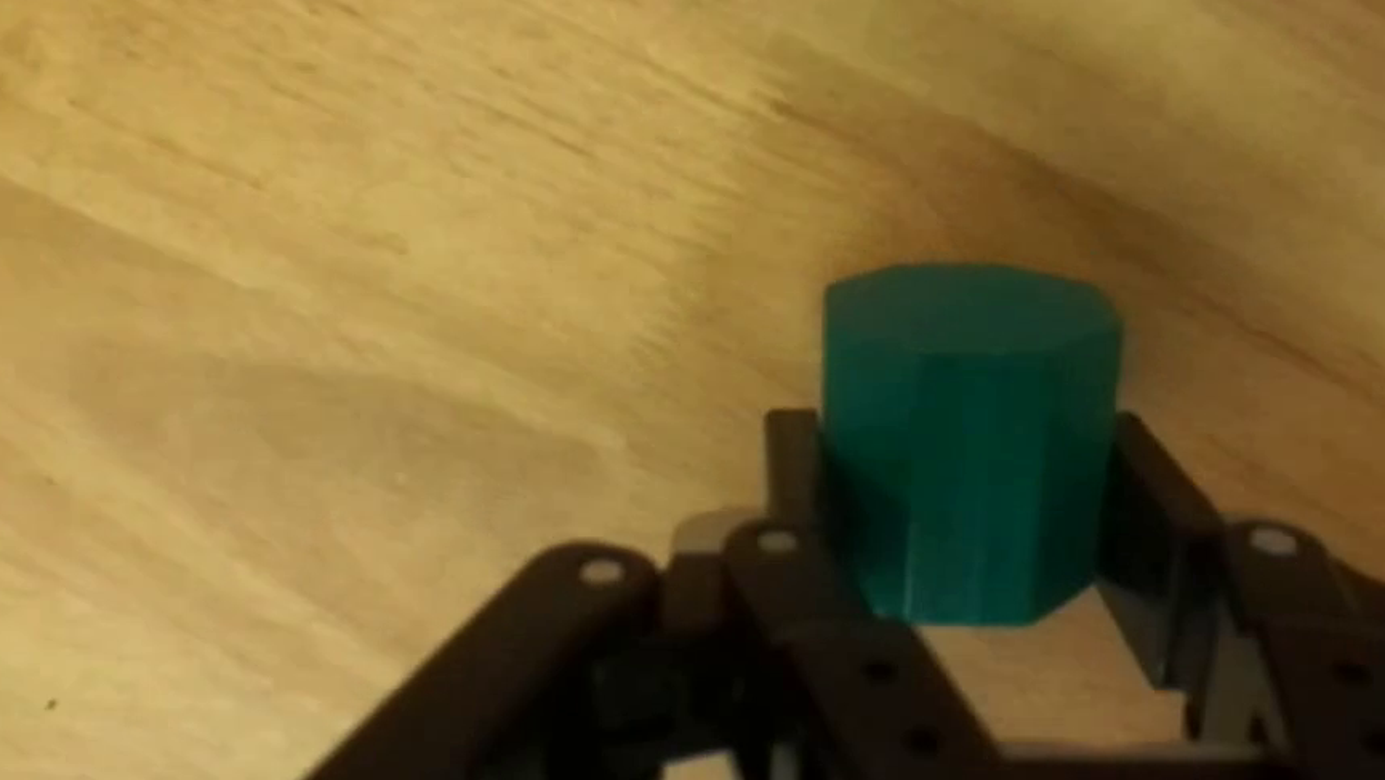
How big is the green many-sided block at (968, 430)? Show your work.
Actual span ≈ 5.1 cm
Edge pixels: (961, 625), (975, 265)
Apparent span = √((975 − 961)² + (625 − 265)²) = 360 px
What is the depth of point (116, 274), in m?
0.20
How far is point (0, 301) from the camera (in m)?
0.21
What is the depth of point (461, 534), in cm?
21.3
